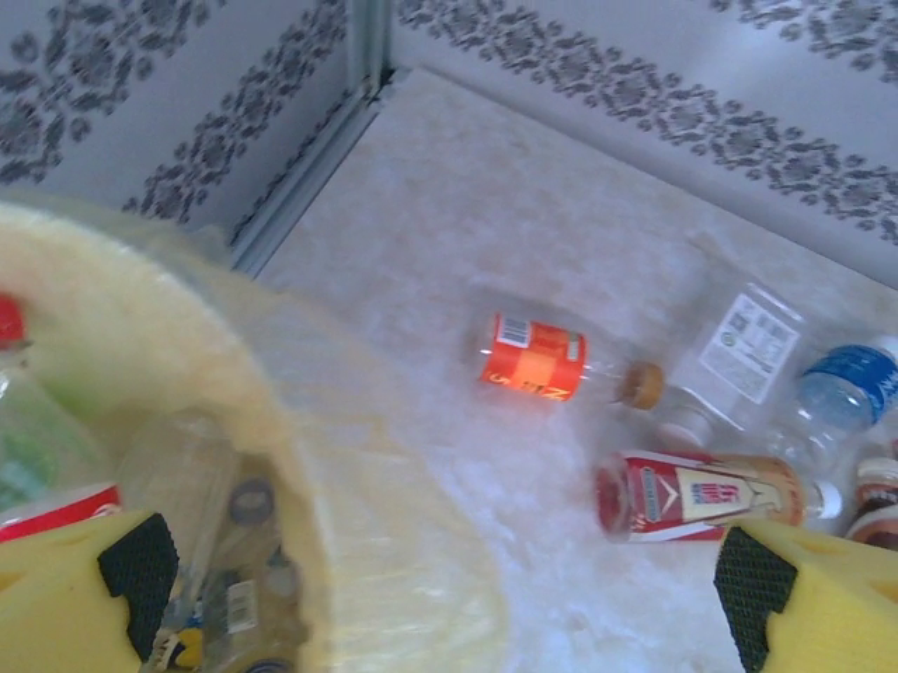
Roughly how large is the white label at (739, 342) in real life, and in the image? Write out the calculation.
Physical size ≈ 6.0 cm
Endpoints: (717, 327), (779, 368)
Size in the image = sqrt((779 - 717)^2 + (368 - 327)^2) = 74 px
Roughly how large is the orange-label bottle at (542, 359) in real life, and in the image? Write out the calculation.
Physical size ≈ 7.4 cm
Endpoints: (491, 348), (582, 369)
Size in the image = sqrt((582 - 491)^2 + (369 - 348)^2) = 93 px
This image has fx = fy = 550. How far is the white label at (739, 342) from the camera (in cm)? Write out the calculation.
Distance = focal length * physical size / size in the image = 550 * 6.0 / 74 = 44.6 cm
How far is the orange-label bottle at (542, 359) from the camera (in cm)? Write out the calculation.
Distance = focal length * physical size / size in the image = 550 * 7.4 / 93 = 43.8 cm
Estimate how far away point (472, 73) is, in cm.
59.9
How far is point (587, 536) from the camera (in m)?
0.438
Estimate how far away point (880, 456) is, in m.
0.493
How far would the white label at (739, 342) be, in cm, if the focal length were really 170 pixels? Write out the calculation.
Distance = focal length * physical size / size in the image = 170 * 6.0 / 74 = 13.8 cm
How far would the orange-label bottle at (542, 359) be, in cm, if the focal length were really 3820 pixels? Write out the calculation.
Distance = focal length * physical size / size in the image = 3820 * 7.4 / 93 = 304.0 cm
